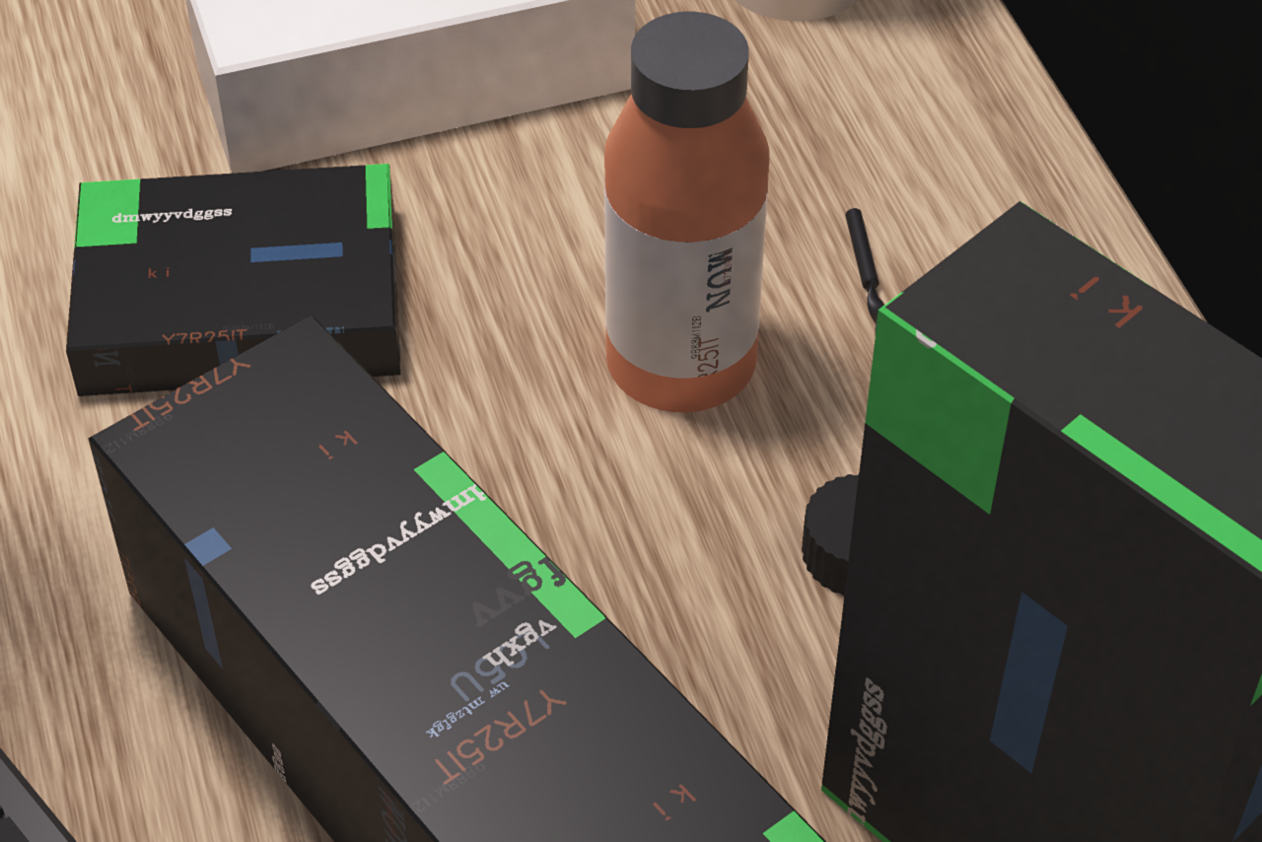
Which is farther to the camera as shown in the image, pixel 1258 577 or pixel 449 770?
pixel 449 770

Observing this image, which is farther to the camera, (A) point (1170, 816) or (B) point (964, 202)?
(B) point (964, 202)

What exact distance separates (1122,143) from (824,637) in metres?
0.87

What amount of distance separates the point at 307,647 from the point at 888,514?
140 millimetres

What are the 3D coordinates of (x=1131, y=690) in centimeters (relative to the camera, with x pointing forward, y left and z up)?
(47.7, -9.9, -5.3)

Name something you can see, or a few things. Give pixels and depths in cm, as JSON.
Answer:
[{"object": "bottle", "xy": [685, 218], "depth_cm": 62.6}, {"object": "box", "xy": [228, 272], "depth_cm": 69.2}]

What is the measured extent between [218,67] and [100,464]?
164mm

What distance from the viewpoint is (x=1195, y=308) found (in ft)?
2.34

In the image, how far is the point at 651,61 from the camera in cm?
60.8

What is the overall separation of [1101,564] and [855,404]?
0.757ft

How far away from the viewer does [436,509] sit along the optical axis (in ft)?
1.90

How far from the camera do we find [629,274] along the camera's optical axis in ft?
2.13

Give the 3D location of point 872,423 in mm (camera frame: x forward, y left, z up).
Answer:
(493, -49, -1)

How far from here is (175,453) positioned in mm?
589

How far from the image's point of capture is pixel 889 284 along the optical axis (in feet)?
2.36

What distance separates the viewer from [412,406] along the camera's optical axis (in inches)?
27.04

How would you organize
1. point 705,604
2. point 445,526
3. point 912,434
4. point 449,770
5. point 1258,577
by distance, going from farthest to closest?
point 705,604, point 445,526, point 449,770, point 912,434, point 1258,577

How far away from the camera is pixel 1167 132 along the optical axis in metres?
1.37
